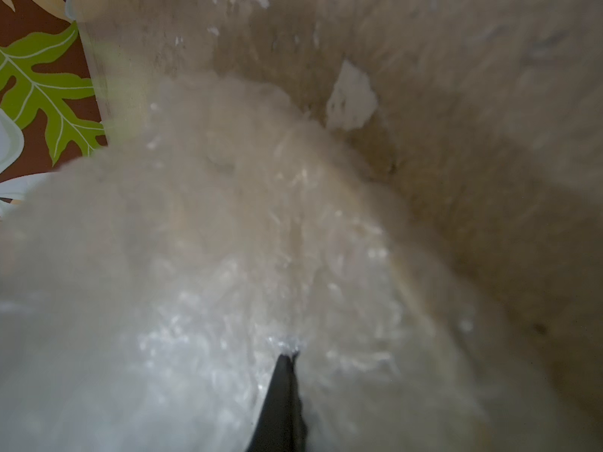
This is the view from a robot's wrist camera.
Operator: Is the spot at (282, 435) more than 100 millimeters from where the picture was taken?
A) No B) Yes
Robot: A) No
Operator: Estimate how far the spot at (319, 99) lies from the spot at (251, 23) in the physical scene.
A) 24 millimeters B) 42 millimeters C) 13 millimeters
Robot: B) 42 millimeters
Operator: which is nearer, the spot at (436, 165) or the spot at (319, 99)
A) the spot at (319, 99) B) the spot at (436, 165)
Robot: B) the spot at (436, 165)
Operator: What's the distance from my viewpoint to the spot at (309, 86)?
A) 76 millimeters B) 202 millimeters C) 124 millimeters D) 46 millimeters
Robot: A) 76 millimeters
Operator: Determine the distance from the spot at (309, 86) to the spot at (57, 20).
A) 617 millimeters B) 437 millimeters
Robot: A) 617 millimeters
